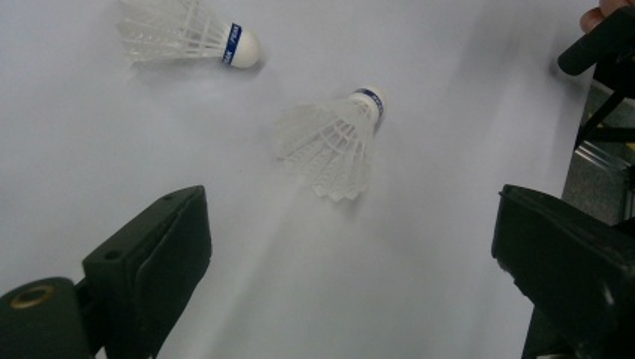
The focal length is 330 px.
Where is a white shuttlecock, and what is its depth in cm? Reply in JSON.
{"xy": [171, 29], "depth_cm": 18.7}
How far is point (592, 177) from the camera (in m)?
1.19
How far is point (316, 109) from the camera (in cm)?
22.9
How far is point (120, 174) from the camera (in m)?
0.19
